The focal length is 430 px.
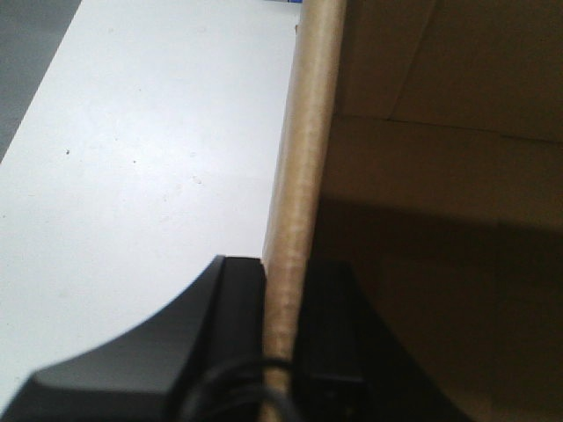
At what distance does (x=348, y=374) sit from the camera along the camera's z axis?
0.07 metres

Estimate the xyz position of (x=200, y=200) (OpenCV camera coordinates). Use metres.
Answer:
(-0.069, 0.010, 0.436)

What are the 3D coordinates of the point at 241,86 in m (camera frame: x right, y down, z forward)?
(-0.032, -0.116, 0.489)

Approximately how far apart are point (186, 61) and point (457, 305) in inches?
14.72

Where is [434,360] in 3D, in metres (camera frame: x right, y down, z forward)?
(0.109, 0.113, 0.293)

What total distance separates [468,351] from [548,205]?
0.13m

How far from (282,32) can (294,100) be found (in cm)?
43.7

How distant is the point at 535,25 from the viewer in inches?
9.04

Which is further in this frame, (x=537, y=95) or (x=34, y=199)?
(x=34, y=199)

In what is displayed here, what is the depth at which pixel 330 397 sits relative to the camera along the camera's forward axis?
7.3cm

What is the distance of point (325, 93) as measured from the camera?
0.11 metres

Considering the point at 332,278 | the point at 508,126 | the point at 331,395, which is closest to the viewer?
the point at 331,395

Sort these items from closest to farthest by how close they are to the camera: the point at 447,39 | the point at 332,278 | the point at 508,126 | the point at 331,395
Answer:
the point at 331,395 < the point at 332,278 < the point at 447,39 < the point at 508,126

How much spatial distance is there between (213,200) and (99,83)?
190mm

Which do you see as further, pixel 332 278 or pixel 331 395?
pixel 332 278

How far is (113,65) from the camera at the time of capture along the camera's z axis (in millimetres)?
497

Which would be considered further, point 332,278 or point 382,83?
point 382,83

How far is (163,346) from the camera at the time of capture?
0.07 metres

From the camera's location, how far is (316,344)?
81 mm

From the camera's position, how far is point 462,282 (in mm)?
312

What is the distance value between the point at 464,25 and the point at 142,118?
13.28 inches

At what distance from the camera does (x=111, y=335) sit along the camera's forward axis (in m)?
0.38
